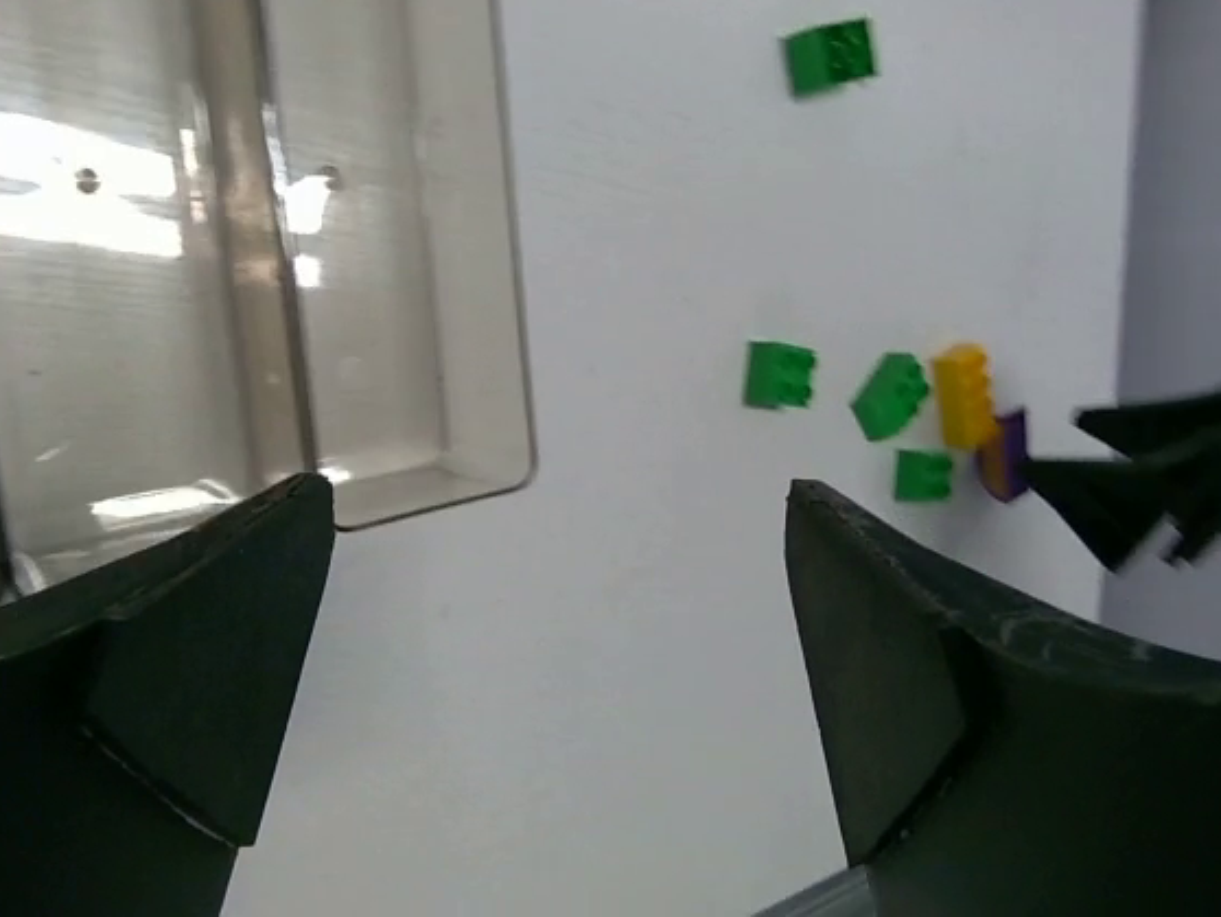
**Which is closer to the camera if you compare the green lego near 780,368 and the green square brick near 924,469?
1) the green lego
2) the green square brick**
1)

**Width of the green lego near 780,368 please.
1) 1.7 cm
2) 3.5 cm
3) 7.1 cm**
2)

